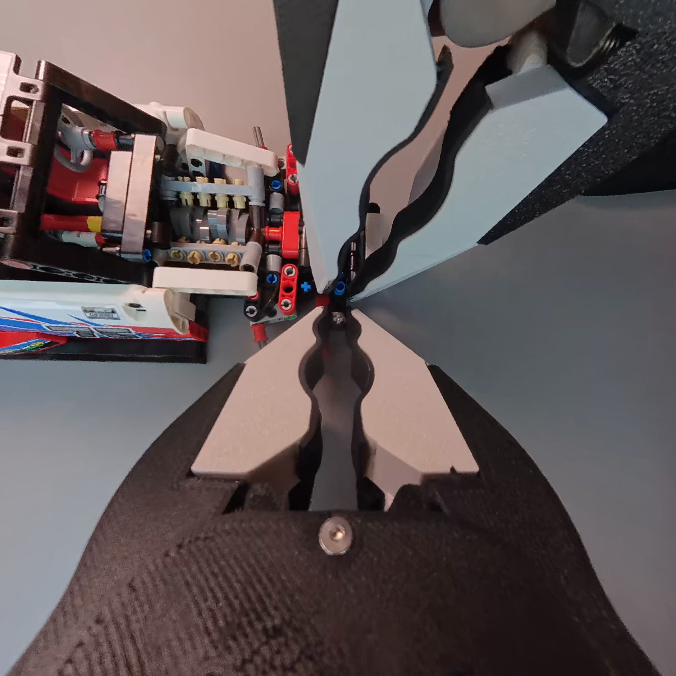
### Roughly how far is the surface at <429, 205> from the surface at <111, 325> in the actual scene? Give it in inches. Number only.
5.2

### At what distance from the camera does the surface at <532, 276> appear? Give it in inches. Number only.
6.9

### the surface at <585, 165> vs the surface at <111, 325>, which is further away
surface at <111, 325>

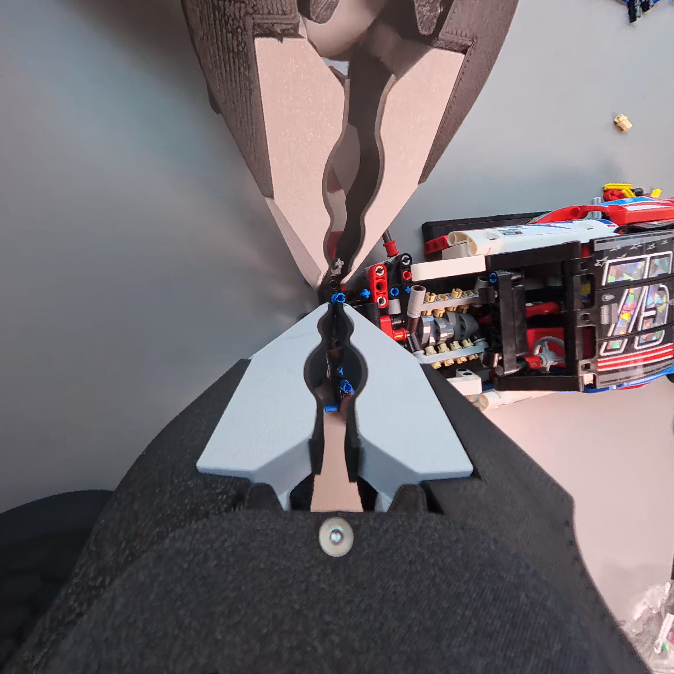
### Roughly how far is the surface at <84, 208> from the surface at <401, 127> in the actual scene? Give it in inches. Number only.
6.0

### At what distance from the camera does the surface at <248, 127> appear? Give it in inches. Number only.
3.3

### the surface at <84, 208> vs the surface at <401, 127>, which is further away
surface at <84, 208>

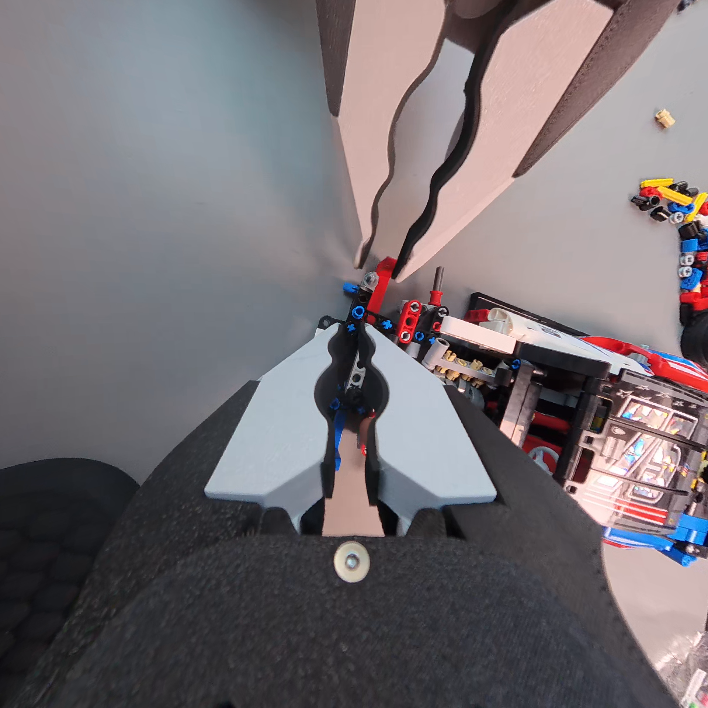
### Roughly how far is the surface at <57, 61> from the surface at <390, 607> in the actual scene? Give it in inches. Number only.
9.8

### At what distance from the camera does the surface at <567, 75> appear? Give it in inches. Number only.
3.4

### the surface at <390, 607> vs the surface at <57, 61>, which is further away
surface at <57, 61>

